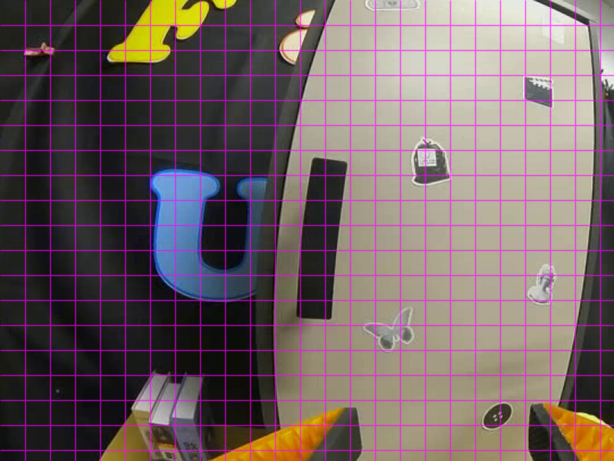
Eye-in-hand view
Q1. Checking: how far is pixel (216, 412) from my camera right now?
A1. Looks like 73.1 cm.

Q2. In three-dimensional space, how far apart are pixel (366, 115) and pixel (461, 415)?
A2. The distance is about 35.0 cm.

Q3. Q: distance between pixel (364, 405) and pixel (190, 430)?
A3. 26.9 cm

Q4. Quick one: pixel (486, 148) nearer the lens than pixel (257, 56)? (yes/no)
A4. yes

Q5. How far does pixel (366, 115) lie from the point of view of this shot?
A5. Maybe 30.6 cm.

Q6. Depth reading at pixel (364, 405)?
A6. Approximately 30.2 cm.

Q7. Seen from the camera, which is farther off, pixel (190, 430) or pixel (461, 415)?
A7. Pixel (190, 430) is further.

